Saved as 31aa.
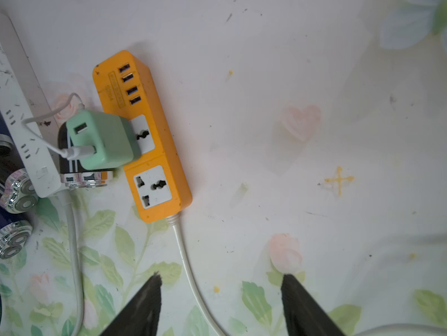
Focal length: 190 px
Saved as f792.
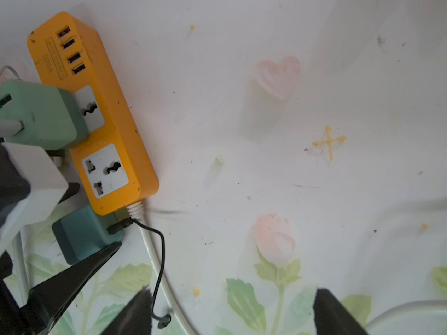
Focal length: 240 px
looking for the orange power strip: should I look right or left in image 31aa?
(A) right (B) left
(B) left
